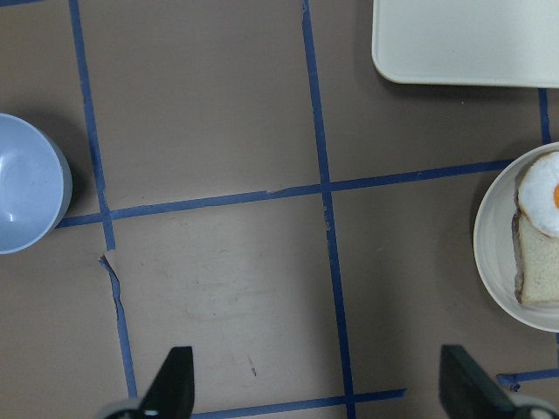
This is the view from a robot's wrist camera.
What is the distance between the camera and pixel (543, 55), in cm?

42.3 centimeters

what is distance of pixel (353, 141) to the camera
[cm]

43.3 centimeters

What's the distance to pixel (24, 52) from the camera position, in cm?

42.9 centimeters

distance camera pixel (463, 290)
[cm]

44.4 centimeters

